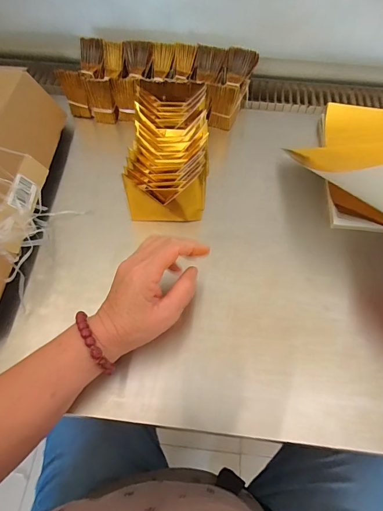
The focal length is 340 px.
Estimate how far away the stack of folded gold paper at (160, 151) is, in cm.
48.2
